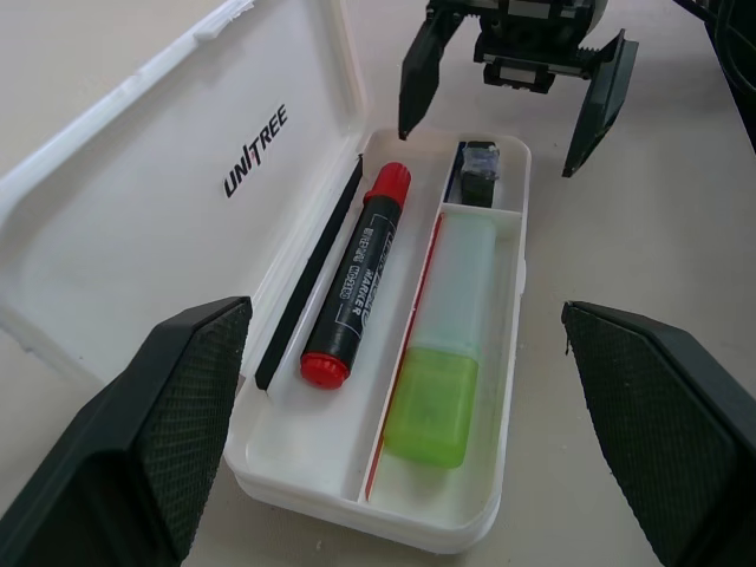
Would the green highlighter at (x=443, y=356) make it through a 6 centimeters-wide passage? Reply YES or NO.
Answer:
YES
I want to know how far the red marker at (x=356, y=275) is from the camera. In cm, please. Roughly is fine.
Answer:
~19 centimeters
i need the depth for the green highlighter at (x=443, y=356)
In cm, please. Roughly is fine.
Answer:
~17 centimeters
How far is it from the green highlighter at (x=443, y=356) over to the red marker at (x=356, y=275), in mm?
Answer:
~48 millimeters
